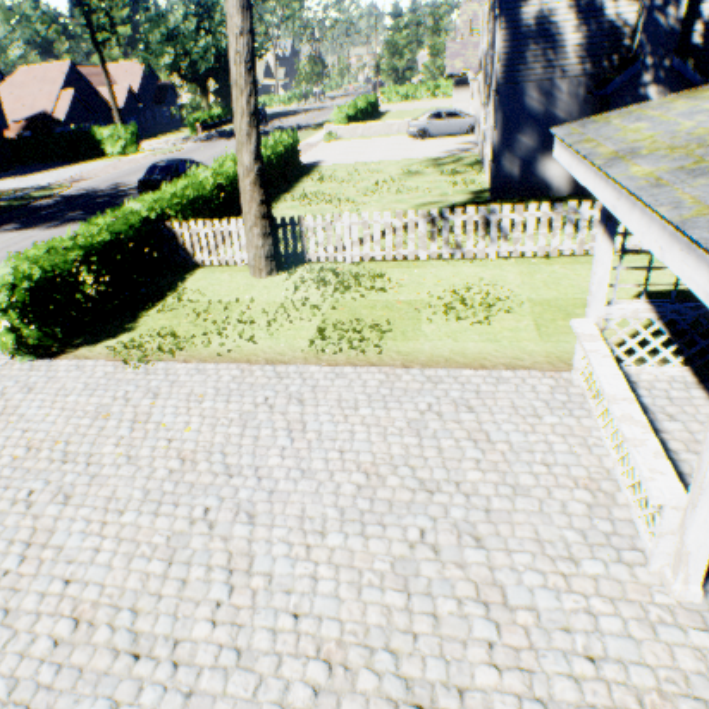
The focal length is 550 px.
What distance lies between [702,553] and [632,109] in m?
5.42

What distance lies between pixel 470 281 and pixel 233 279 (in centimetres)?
581

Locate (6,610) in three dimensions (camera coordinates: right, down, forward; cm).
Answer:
(-355, 259, 524)

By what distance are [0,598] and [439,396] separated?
6.10 metres

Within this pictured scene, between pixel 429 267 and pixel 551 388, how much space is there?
5837mm

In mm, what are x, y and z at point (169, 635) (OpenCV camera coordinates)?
(-1738, 2617, 4982)

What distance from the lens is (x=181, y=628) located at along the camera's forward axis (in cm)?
504

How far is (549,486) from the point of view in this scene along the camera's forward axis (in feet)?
21.8

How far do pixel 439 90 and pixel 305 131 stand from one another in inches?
1092

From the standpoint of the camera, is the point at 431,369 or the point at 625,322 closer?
the point at 431,369

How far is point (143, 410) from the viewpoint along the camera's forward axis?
27.8ft

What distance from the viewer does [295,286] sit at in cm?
1289

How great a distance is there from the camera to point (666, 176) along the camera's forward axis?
4.48 meters

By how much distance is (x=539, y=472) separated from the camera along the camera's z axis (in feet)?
22.5

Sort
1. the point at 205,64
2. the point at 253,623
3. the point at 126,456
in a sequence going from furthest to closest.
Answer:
the point at 205,64 → the point at 126,456 → the point at 253,623

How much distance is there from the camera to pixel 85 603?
530 cm

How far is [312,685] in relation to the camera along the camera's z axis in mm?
4582

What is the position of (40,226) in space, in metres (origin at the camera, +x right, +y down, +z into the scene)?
(-13.15, -5.36, 21.57)

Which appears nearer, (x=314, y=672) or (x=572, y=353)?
(x=314, y=672)

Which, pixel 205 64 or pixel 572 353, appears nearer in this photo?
pixel 572 353

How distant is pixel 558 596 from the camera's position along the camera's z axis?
5.33 metres

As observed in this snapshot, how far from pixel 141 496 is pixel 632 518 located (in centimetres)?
558

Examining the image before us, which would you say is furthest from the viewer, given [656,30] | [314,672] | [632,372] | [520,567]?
[656,30]
